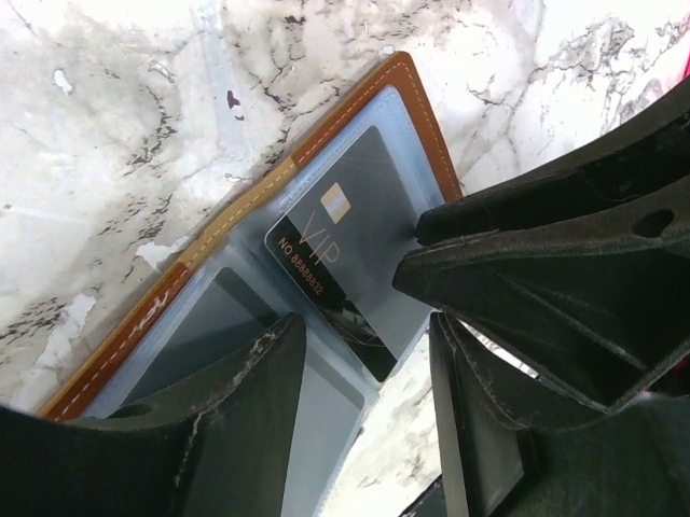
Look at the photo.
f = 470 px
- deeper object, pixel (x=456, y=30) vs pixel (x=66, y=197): pixel (x=456, y=30)
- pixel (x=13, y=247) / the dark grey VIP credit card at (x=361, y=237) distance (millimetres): 94
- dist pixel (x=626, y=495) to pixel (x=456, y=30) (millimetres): 184
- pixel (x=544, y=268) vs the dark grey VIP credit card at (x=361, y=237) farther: dark grey VIP credit card at (x=361, y=237)
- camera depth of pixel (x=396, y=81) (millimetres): 162
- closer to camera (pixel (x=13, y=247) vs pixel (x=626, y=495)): pixel (x=626, y=495)
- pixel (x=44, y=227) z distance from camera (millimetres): 111
